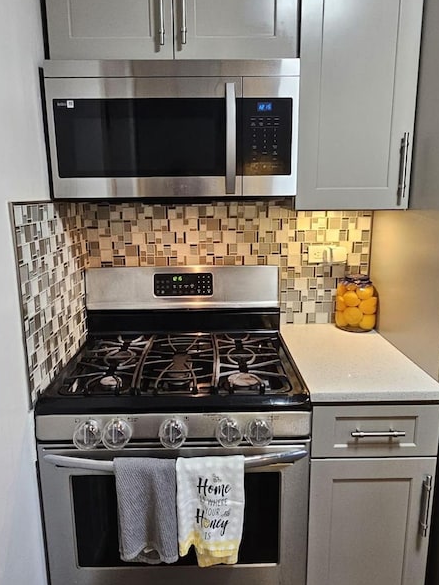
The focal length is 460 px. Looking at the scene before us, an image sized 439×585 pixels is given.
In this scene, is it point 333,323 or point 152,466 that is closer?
point 152,466

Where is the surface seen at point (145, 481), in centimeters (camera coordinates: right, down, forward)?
(-21, 54, 132)

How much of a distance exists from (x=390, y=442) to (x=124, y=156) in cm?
124

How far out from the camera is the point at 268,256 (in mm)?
1923

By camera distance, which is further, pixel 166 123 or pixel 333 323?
pixel 333 323

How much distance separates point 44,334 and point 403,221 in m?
1.28

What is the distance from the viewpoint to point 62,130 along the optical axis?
1.46 m

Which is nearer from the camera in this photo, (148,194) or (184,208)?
(148,194)

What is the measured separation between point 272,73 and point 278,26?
154mm

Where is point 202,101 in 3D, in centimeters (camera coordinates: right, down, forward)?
(-5, -61, 146)

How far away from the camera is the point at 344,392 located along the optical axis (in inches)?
54.1

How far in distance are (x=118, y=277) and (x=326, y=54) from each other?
3.66 feet

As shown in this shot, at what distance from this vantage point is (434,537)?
58.8 inches

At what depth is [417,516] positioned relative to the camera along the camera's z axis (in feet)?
4.80

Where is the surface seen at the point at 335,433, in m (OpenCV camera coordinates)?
(0.35, 0.43, 1.41)

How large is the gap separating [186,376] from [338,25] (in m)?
1.23

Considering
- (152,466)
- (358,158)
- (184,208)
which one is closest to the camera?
(152,466)

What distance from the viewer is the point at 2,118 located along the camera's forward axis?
3.72ft

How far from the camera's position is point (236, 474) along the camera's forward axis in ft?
4.32

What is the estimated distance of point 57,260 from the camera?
5.07ft

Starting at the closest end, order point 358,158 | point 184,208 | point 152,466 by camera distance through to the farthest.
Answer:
point 152,466 → point 358,158 → point 184,208

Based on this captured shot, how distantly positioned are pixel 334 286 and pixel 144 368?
0.90 m

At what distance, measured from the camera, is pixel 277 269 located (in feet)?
6.24
